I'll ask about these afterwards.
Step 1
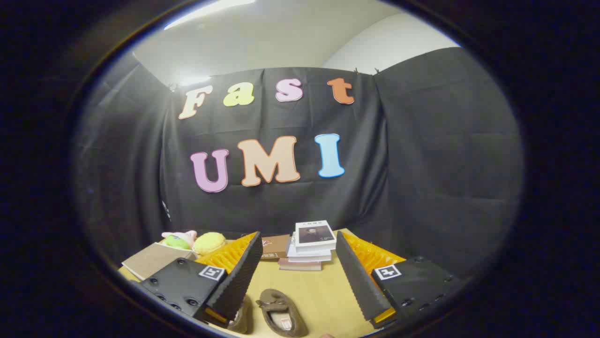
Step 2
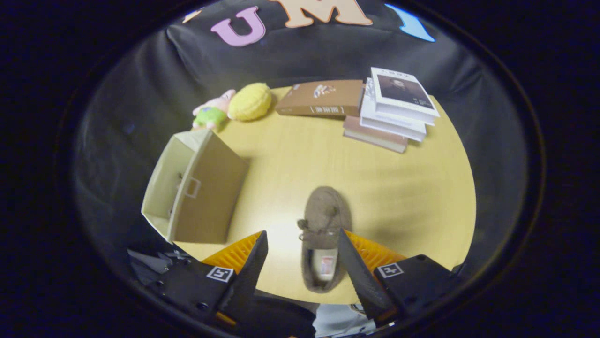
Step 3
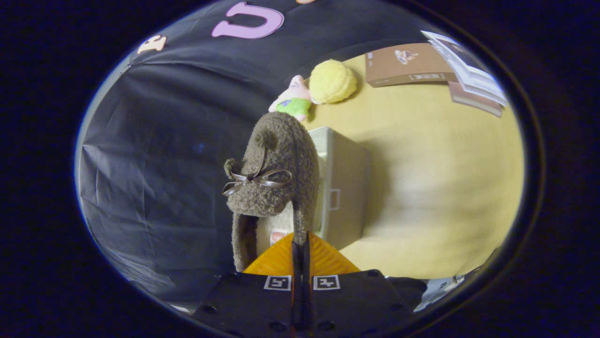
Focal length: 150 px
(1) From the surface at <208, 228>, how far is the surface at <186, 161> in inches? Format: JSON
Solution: {"answer_in": 16.1}
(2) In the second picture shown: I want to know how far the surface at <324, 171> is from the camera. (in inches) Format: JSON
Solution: {"answer_in": 14.1}
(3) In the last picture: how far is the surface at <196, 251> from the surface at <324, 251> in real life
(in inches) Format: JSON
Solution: {"answer_in": 34.1}
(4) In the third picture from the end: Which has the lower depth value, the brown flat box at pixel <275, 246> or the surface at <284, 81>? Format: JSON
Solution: {"answer": "brown flat box at pixel <275, 246>"}
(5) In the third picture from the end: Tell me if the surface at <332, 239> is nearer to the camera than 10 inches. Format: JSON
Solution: {"answer": false}
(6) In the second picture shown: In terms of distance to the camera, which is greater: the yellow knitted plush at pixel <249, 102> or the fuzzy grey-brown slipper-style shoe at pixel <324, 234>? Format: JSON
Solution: {"answer": "yellow knitted plush"}
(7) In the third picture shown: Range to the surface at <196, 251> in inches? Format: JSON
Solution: {"answer_in": 22.9}
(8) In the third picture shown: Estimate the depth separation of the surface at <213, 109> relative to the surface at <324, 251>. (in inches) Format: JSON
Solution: {"answer_in": 22.4}
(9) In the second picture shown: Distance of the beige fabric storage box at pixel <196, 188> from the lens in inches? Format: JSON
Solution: {"answer_in": 10.0}
